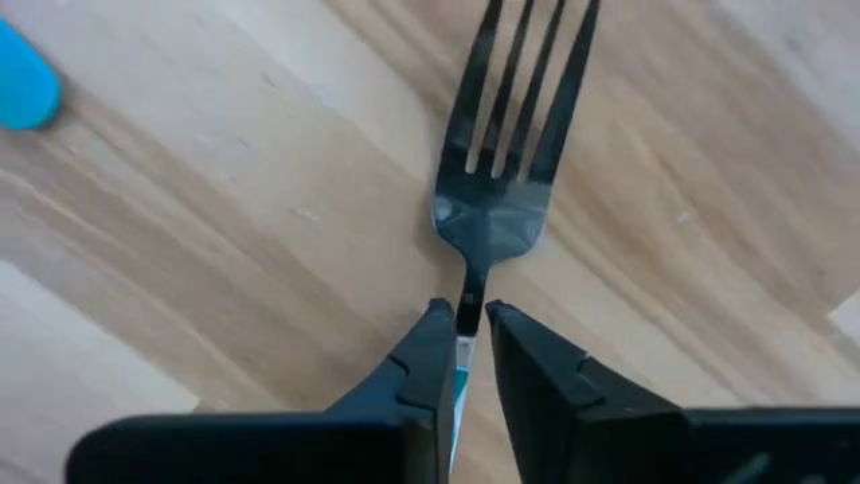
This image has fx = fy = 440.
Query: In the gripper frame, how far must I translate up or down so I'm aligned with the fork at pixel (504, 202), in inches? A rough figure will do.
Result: In the tool frame, the vertical correction needed to align with the fork at pixel (504, 202) is 1 in up.
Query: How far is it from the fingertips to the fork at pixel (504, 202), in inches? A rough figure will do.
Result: Right now, the fork at pixel (504, 202) is 1 in from the gripper tips.
